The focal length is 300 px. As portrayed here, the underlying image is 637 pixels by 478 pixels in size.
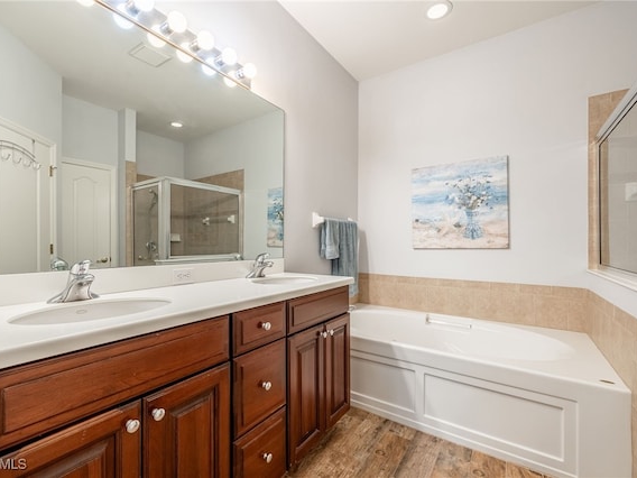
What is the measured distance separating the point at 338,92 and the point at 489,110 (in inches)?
47.7

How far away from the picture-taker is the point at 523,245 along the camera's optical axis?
7.43 feet

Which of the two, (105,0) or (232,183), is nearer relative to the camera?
(105,0)

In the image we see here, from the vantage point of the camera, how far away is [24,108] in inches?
38.0

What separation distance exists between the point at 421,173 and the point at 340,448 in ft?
6.89

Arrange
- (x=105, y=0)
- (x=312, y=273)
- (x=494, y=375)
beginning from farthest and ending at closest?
(x=312, y=273)
(x=494, y=375)
(x=105, y=0)

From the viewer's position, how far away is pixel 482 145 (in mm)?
2398

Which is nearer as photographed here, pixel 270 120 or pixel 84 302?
pixel 84 302

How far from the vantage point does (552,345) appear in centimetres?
195

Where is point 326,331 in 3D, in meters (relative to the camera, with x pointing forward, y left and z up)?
(1.53, -0.04, -0.47)

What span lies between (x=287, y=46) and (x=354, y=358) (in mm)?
2185

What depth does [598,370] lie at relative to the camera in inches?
59.9

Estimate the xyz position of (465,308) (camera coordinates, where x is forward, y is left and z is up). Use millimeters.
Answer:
(2446, -1164, -547)

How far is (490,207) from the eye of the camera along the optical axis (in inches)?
92.7

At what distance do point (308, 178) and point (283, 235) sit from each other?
0.52 meters

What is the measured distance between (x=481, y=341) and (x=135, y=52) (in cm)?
269

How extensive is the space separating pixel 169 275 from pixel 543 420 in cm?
189

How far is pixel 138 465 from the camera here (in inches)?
29.4

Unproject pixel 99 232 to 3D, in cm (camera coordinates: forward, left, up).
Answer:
(115, 86, 2)

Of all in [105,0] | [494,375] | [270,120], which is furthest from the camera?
[270,120]

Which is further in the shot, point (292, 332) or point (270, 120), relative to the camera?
point (270, 120)

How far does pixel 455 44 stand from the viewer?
243cm

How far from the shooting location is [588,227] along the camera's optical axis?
2.06 meters
